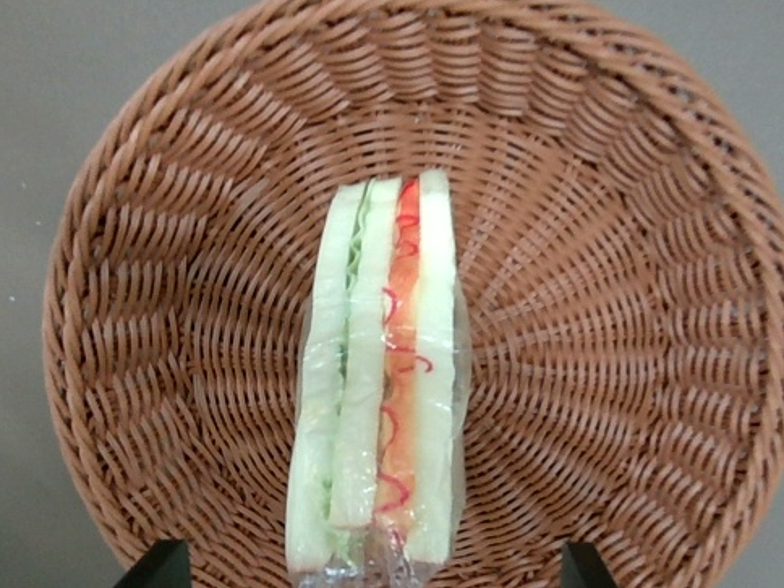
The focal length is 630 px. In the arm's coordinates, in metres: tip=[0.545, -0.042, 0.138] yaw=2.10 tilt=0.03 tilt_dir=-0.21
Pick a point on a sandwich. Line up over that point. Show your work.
Sandwich: pixel (376, 391)
Spot straight below the gripper: (384, 530)
Offset right in the image ≈ -0.004 m
Offset up in the image ≈ 0.033 m
Image right, in the arm's axes = (cos(yaw), sin(yaw)) = (cos(2.10), sin(2.10)) = (-0.505, 0.863)
Image up, in the arm's axes = (-sin(yaw), cos(yaw)) = (-0.863, -0.505)
Move = offset right * image right + offset up * image up = -0.004 * (-0.505, 0.863) + 0.033 * (-0.863, -0.505) = (-0.026, -0.020) m
Target = tip + move = (0.545, -0.042) + (-0.026, -0.020) = (0.519, -0.062) m
Length of the move = sqrt((-0.026)^2 + (-0.020)^2) = 0.033 m
Lined up before moving (within 0.02 m)? 0.033 >= 0.02, so no
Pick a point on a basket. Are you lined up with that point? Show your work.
Basket: pixel (634, 358)
Spot straight below the gripper: (384, 530)
Offset right in the image ≈ 0.102 m
Offset up in the image ≈ 0.025 m
Image right, in the arm's axes = (cos(yaw), sin(yaw)) = (cos(2.10), sin(2.10)) = (-0.505, 0.863)
Image up, in the arm's axes = (-sin(yaw), cos(yaw)) = (-0.863, -0.505)
Move = offset right * image right + offset up * image up = 0.102 * (-0.505, 0.863) + 0.025 * (-0.863, -0.505) = (-0.073, 0.075) m
Target = tip + move = (0.545, -0.042) + (-0.073, 0.075) = (0.472, 0.033) m
Length of the move = sqrt((-0.073)^2 + 0.075^2) = 0.105 m
Lined up (within 0.02 m)? 0.105 >= 0.02, so no
